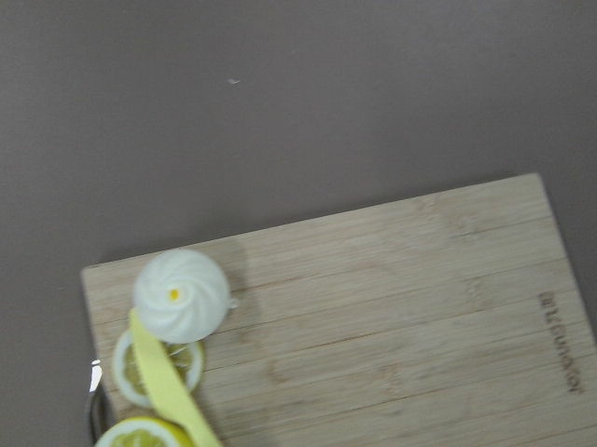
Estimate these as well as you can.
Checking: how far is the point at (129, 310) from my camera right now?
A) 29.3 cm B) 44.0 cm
A
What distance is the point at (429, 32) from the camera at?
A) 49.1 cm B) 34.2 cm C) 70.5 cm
B
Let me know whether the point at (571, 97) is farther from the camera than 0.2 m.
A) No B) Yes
B
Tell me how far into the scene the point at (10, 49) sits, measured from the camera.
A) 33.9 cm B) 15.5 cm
A
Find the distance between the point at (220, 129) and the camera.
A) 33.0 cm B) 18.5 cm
A
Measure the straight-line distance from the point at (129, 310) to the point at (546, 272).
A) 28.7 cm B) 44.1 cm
A
